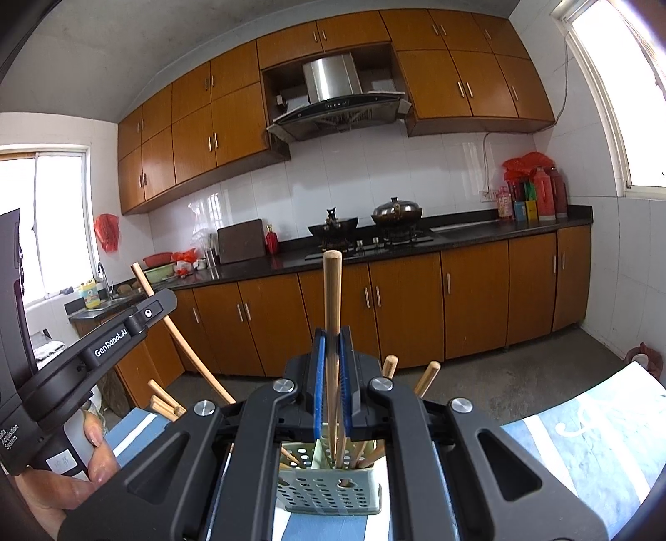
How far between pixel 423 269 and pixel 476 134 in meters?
1.214

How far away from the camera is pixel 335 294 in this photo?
11.0 centimetres

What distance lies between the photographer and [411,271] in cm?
126.0

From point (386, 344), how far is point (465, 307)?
0.483m

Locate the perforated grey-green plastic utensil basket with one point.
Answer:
[329,495]

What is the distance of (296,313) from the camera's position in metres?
1.409

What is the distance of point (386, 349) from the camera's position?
4.545 ft

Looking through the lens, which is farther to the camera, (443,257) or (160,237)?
(160,237)

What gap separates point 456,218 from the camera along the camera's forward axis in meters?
1.662

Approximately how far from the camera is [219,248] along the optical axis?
76.30 inches

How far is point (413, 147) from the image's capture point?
1621 mm

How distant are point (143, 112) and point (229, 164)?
120.4cm

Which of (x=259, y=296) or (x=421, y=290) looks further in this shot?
(x=259, y=296)

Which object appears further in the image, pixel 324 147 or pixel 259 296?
pixel 324 147

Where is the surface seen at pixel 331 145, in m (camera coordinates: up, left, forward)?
(0.902, 0.013, 1.714)

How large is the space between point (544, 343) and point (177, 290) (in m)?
2.495

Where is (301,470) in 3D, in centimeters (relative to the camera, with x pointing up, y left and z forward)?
(-19.0, 3.0, 18.8)

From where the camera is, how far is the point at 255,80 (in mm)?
1321
